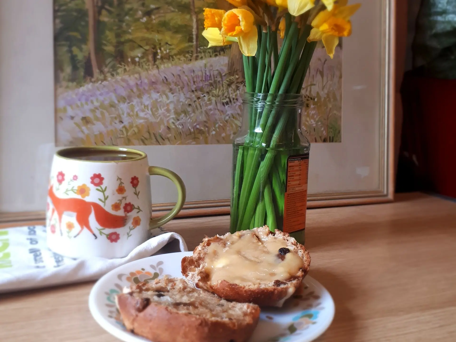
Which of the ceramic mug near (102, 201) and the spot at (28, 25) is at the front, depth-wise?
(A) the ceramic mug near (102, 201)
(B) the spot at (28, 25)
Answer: (A)
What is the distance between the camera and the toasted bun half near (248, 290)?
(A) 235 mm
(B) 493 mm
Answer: (B)
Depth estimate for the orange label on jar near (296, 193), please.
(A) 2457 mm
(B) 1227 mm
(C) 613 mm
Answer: (C)
